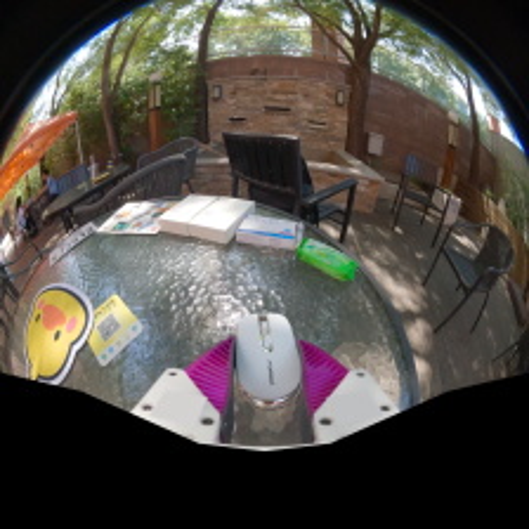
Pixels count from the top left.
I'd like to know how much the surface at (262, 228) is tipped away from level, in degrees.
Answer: 1
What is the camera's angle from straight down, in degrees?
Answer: 49
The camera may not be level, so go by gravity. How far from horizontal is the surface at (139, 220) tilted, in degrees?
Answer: 0
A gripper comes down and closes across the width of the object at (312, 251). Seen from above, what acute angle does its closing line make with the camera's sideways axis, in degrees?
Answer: 52
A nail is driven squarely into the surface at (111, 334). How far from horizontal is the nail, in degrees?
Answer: 89
